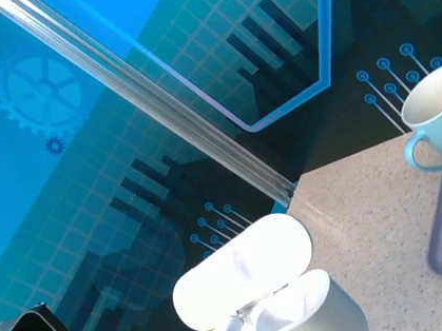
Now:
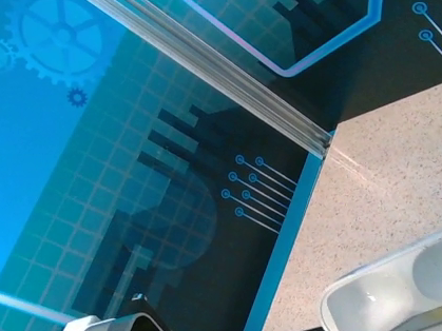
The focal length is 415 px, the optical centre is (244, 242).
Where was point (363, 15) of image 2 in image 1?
[315, 80]
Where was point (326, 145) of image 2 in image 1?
[291, 195]
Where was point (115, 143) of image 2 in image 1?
[89, 189]
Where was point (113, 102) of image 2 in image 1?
[89, 151]
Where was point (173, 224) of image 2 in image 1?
[142, 266]
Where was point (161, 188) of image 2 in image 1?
[132, 231]
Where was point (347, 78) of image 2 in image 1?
[306, 134]
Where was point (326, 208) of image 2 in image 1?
hidden
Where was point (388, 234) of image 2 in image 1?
[342, 275]
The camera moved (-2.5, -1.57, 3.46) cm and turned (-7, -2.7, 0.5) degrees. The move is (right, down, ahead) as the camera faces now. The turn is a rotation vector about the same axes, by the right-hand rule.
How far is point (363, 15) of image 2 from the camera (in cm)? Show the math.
In image 1: (315, 80)
Lens distortion: small
Corrected for the turn = (315, 80) rotated by (7, 2.7, -0.5) degrees = (338, 16)
Shift in x = 338 - 363 = -25 px
Pixels from centre = 338 - 244 = 94 px
Depth = (focal length * move right - pixels from centre * move ahead) / shift = (415 * (-2.5) - 94 * 3.46) / (-25) = (-1037.5 - 325.24) / (-25) = -1362.74 / (-25) = 54.5 cm
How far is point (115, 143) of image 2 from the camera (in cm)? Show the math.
In image 1: (89, 189)
Lens distortion: small
Corrected for the turn = (89, 189) rotated by (7, 2.7, -0.5) degrees = (107, 139)
Shift in x = 107 - 115 = -8 px, too small to triangulate
Depth by eye ~ 68.0 cm
